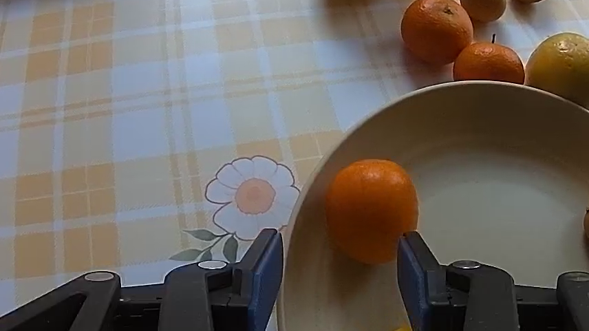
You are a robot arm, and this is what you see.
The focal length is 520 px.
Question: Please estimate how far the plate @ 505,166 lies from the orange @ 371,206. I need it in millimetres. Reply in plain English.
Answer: 89mm

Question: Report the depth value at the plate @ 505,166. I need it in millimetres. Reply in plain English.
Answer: Maybe 237mm.

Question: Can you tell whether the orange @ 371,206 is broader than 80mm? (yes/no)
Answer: no

